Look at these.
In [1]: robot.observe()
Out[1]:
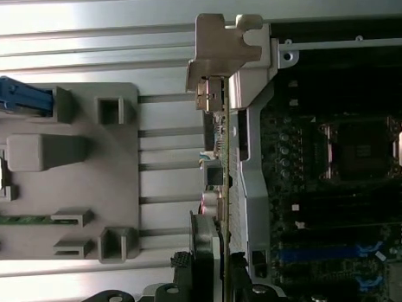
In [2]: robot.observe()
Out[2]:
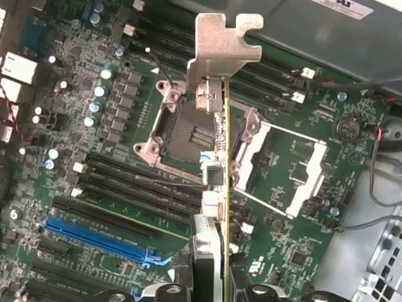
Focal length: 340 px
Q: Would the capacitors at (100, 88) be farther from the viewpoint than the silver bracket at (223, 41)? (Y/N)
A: Y
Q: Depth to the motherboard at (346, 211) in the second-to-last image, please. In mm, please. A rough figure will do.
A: 391 mm
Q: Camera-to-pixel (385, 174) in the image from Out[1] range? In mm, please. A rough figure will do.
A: 395 mm
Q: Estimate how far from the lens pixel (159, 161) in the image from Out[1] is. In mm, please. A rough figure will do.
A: 402 mm
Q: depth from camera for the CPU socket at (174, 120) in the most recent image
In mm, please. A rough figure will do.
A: 286 mm
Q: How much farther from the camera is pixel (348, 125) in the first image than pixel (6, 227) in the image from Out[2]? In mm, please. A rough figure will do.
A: 101 mm
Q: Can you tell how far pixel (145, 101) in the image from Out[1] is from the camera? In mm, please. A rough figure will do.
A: 399 mm
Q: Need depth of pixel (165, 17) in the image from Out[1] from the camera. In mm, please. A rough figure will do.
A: 395 mm
